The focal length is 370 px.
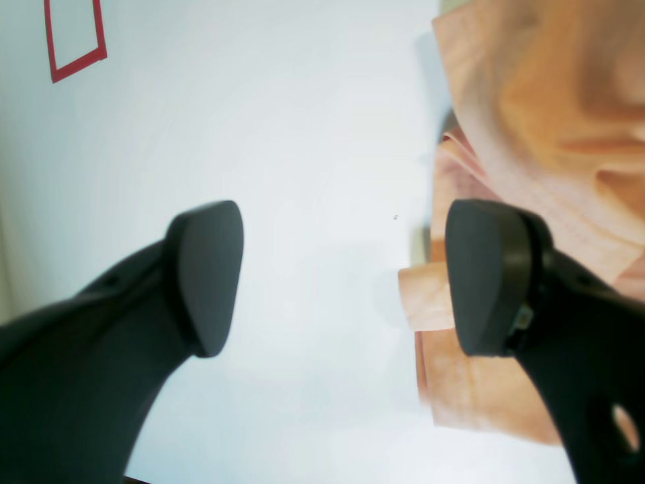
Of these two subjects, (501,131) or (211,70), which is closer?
(501,131)

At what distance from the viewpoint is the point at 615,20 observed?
0.14 meters

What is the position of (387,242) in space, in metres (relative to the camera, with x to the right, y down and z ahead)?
(0.037, 0.000, 0.202)

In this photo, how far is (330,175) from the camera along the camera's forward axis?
0.22m

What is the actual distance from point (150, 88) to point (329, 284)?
0.751 ft

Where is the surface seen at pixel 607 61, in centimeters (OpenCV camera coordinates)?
(11.6, -7.4, 13.8)

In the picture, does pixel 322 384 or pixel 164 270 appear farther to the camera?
pixel 322 384

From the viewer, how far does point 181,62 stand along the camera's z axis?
0.29 m

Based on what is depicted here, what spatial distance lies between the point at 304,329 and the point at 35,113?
1.284 ft

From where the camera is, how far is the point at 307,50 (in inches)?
8.75

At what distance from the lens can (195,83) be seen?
282 mm

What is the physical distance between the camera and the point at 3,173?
1.561 ft

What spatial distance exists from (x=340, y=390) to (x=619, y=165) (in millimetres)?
189

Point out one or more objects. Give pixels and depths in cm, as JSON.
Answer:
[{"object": "shirt", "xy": [589, 135], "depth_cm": 14.0}]

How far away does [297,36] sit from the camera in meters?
0.23

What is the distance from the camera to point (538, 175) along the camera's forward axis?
14.5cm

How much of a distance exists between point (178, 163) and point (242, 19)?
0.12 m

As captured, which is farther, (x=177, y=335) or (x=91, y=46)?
(x=91, y=46)
